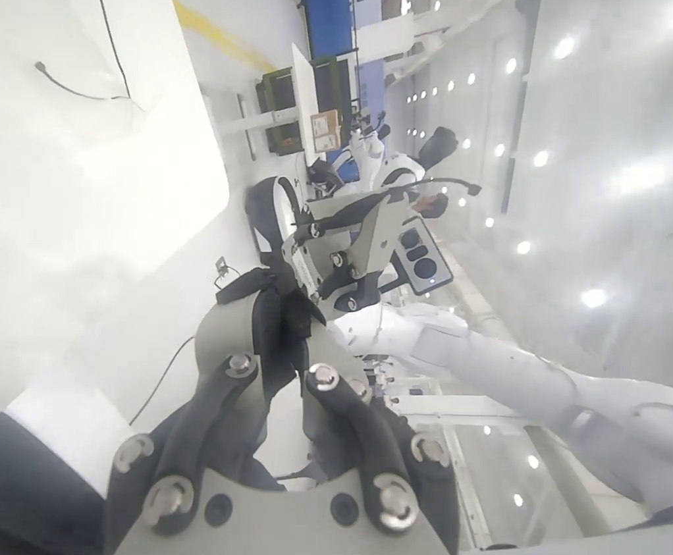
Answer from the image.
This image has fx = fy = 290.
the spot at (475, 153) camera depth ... 662.0 centimeters
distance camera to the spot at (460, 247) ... 679.4 centimeters
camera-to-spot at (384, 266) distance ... 18.8 centimeters
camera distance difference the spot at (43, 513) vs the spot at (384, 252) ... 18.4 centimeters
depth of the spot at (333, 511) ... 5.6 centimeters
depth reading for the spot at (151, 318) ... 111.4 centimeters
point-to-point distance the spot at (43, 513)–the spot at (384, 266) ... 64.2 centimeters
